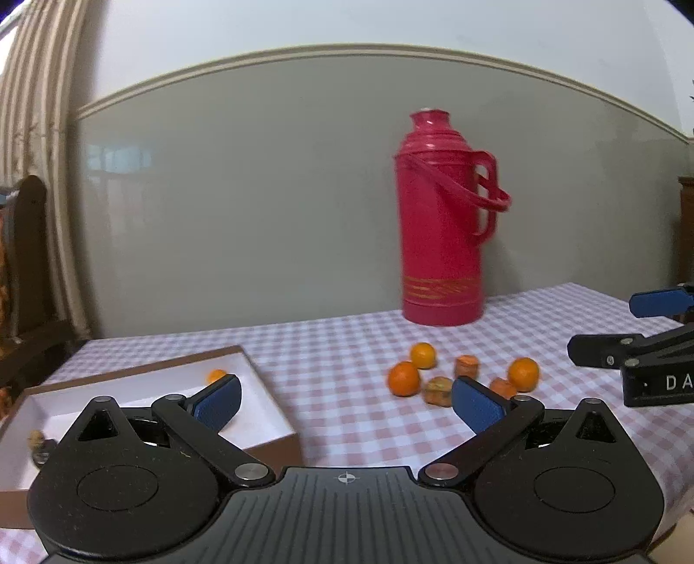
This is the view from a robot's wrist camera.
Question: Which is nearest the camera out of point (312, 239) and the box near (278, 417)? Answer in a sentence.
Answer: The box near (278, 417) is nearer.

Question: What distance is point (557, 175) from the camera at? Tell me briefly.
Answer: About 63.9 centimetres.

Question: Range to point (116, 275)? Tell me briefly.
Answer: Close to 59.1 centimetres.

